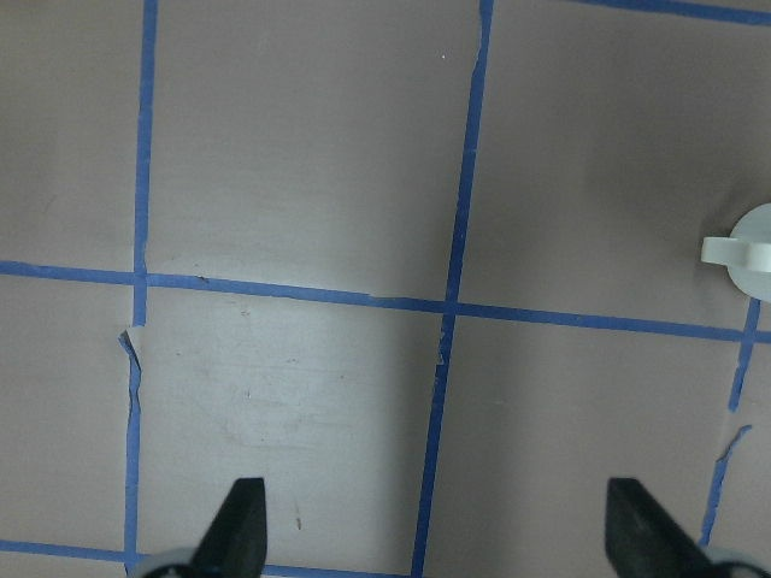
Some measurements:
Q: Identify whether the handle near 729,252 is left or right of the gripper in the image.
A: right
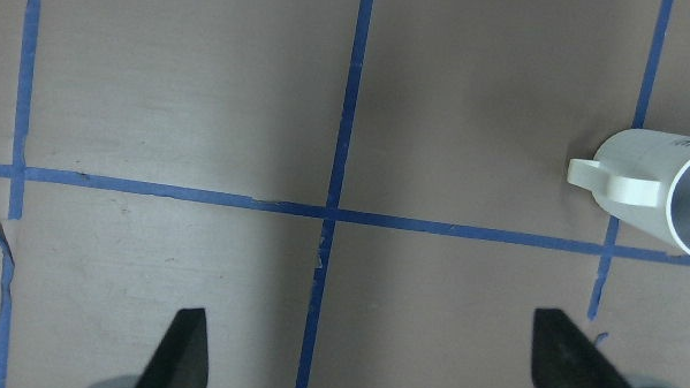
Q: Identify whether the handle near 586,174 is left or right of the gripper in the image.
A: right
